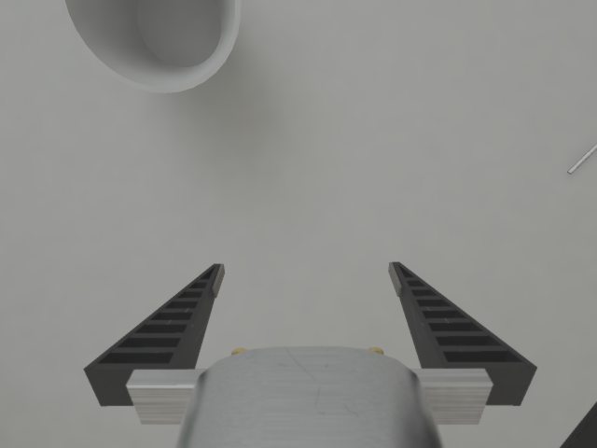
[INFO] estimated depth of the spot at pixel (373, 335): 38 cm
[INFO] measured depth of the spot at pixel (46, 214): 29 cm
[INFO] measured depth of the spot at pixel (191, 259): 32 cm
